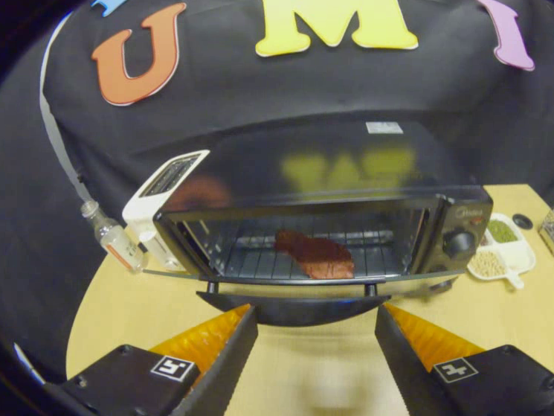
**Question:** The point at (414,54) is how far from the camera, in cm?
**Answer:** ~34.3 cm.

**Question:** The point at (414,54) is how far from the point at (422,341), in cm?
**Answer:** ~57.1 cm.

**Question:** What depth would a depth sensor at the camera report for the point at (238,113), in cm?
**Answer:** ~49.3 cm.

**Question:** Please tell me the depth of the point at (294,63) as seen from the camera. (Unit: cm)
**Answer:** ~41.5 cm.

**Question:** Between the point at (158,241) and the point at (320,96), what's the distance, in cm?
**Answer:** ~44.0 cm.

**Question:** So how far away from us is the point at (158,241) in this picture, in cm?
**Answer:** ~34.8 cm.

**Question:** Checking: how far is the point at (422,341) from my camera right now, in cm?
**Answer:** ~8.1 cm.

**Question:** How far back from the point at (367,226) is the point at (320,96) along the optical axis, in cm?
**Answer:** ~10.4 cm.

